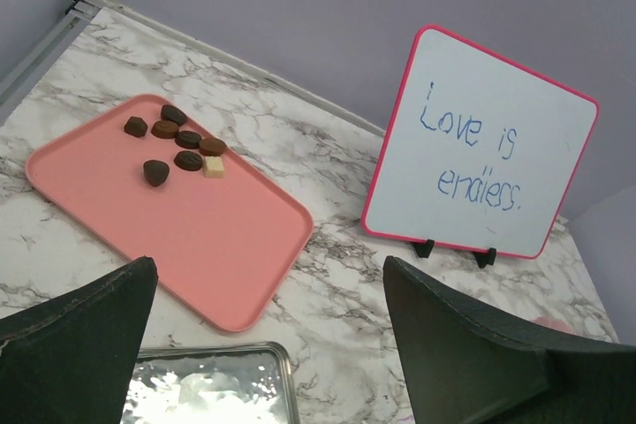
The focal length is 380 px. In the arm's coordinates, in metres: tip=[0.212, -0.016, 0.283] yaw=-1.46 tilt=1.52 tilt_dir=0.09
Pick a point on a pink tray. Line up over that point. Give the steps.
Pink tray: pixel (222, 229)
Spot straight below the gripper: (150, 400)
Gap right in the image ≈ 0.047 m
Gap up in the image ≈ 0.201 m
Image right, in the arm's axes = (cos(yaw), sin(yaw)) = (cos(-1.46), sin(-1.46)) = (0.111, -0.994)
Image up, in the arm's axes = (-sin(yaw), cos(yaw)) = (0.994, 0.111)
Move = gap right · image right + gap up · image up = 0.047 · (0.111, -0.994) + 0.201 · (0.994, 0.111) = (0.205, -0.024) m
New position = tip + move = (0.212, -0.016) + (0.205, -0.024) = (0.417, -0.040) m
Distance to move = √(0.205² + (-0.024)²) = 0.206 m
Lined up before moving (within 0.02 m)? 0.206 ≥ 0.02, so no
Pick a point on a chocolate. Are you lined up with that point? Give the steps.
Chocolate: pixel (188, 161)
Spot straight below the gripper: (150, 400)
Gap right in the image ≈ -0.012 m, ignoring height (the point only appears right of the landing spot because of the viewpoint)
Gap up in the image ≈ 0.281 m
Image right, in the arm's axes = (cos(yaw), sin(yaw)) = (cos(-1.46), sin(-1.46)) = (0.111, -0.994)
Image up, in the arm's axes = (-sin(yaw), cos(yaw)) = (0.994, 0.111)
Move = gap right · image right + gap up · image up = -0.012 · (0.111, -0.994) + 0.281 · (0.994, 0.111) = (0.278, 0.043) m
New position = tip + move = (0.212, -0.016) + (0.278, 0.043) = (0.490, 0.027) m
Distance to move = √(0.278² + 0.043²) = 0.281 m
Lined up (within 0.02 m)? 0.281 ≥ 0.02, so no
